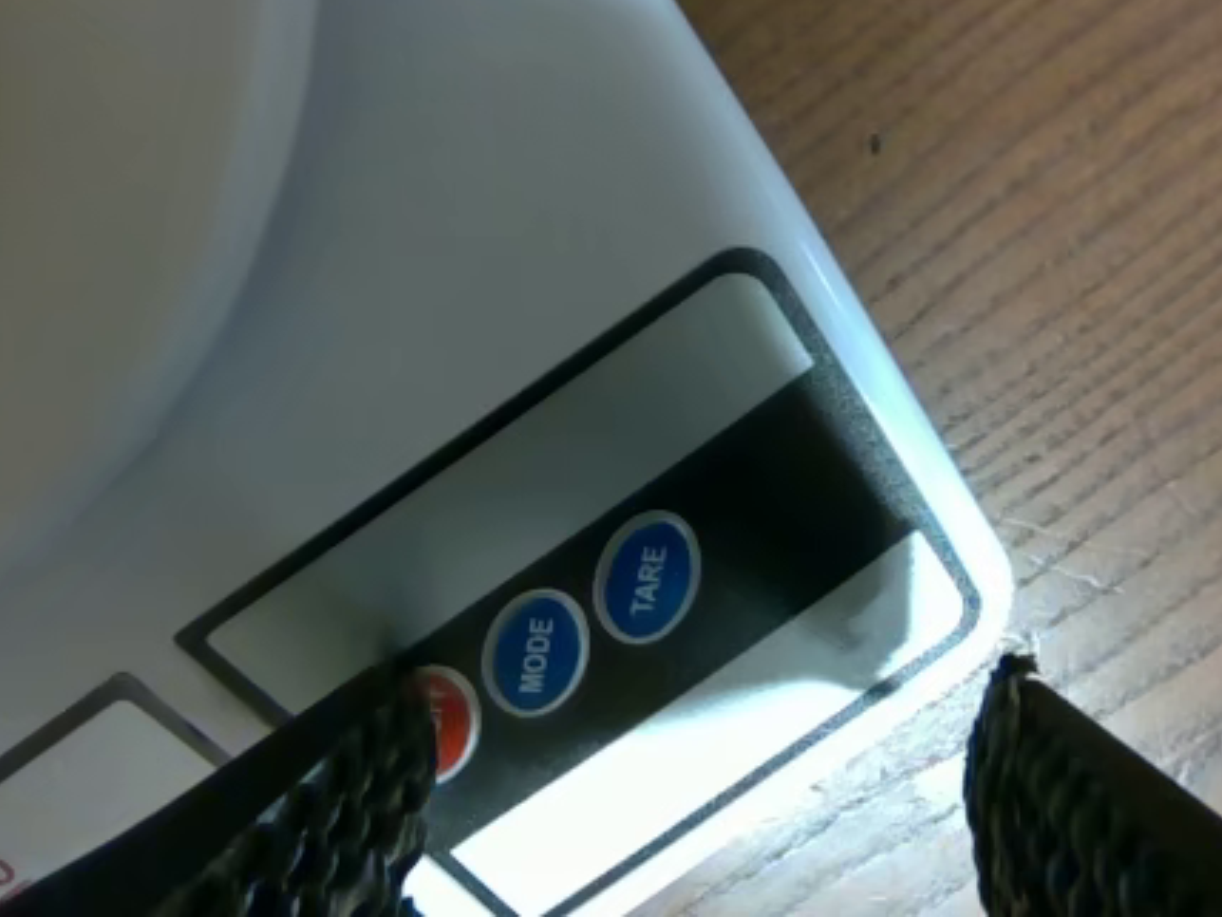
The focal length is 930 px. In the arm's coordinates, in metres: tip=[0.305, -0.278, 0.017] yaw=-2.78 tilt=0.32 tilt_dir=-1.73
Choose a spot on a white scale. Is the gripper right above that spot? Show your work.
White scale: pixel (371, 360)
Going straight down, the gripper lands at: (691, 698)
Gap right in the picture ≈ -0.030 m
Gap up in the picture ≈ 0.038 m
Picture right, in the arm's axes = (cos(yaw), sin(yaw)) = (cos(-2.78), sin(-2.78)) = (-0.935, -0.354)
Picture up, in the arm's axes = (-sin(yaw), cos(yaw)) = (0.354, -0.935)
Move = gap right · picture right + gap up · picture up = -0.030 · (-0.935, -0.354) + 0.038 · (0.354, -0.935) = (0.042, -0.025) m
New position = tip + move = (0.305, -0.278) + (0.042, -0.025) = (0.347, -0.303) m
Length of the move = √(0.042² + (-0.025)²) = 0.049 m
Lined up (within 0.02 m)? 0.049 ≥ 0.02, so no
